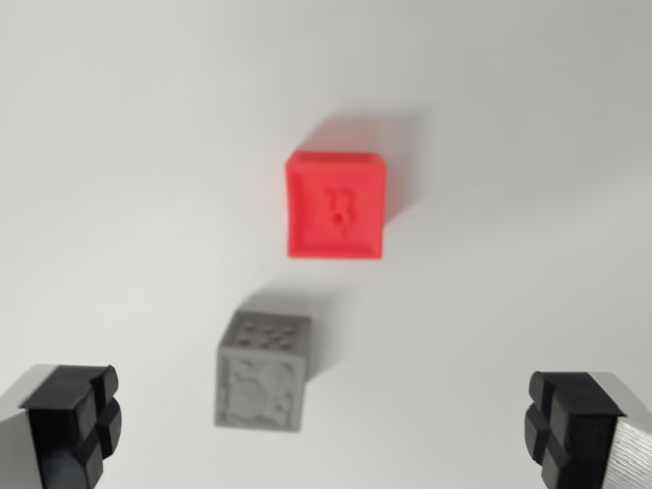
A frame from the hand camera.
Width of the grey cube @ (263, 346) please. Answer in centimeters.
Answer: 5.3 centimeters.
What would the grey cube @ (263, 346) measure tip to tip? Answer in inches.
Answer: 3.0 inches.
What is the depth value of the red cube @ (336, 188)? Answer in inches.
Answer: 11.1 inches.
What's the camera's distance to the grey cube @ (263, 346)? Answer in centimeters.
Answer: 31.8 centimeters.
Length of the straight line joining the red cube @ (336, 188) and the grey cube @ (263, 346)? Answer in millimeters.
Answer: 110 millimeters.
